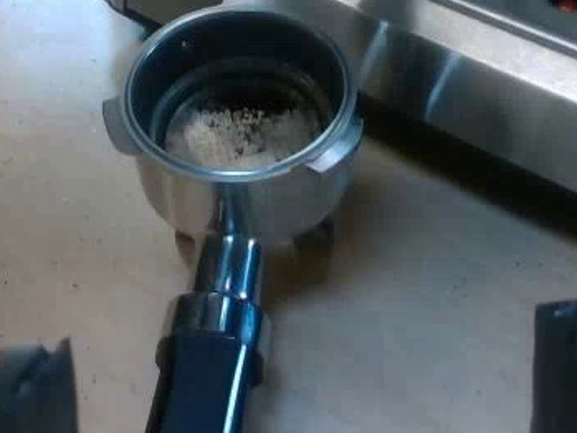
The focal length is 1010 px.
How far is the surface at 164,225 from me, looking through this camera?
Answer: Approximately 30.6 cm.
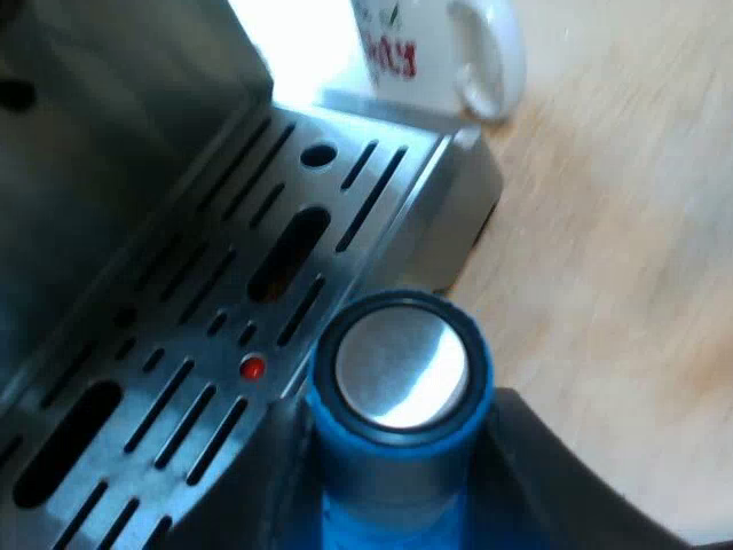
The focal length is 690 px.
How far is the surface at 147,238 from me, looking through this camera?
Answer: Approximately 32.6 cm.
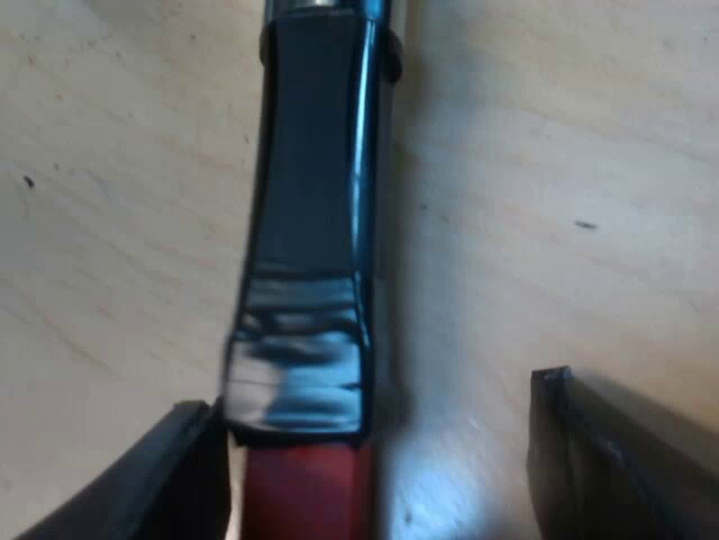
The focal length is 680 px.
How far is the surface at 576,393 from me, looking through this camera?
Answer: Approximately 10.3 cm.
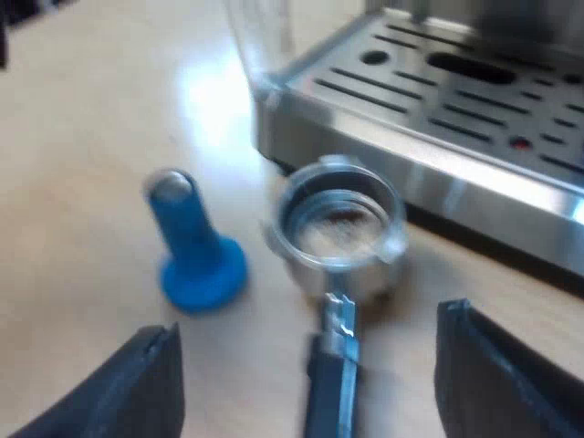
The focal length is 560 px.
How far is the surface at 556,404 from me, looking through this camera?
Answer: Approximately 7.6 cm.
